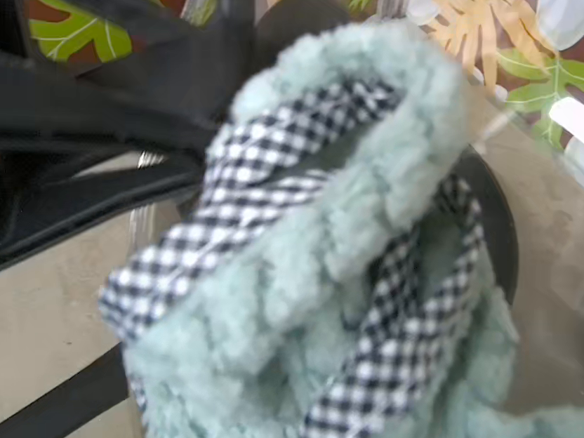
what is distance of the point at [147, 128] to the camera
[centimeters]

The camera is 11.3 centimeters from the point at [147, 128].

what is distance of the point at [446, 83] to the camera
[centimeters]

The camera is 6.7 centimeters from the point at [446, 83].

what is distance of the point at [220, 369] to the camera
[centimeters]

The camera is 7.2 centimeters from the point at [220, 369].

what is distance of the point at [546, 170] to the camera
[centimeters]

The camera is 55.5 centimeters from the point at [546, 170].

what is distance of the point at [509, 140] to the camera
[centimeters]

The camera is 58.3 centimeters from the point at [509, 140].

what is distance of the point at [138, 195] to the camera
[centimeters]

The camera is 13.4 centimeters from the point at [138, 195].

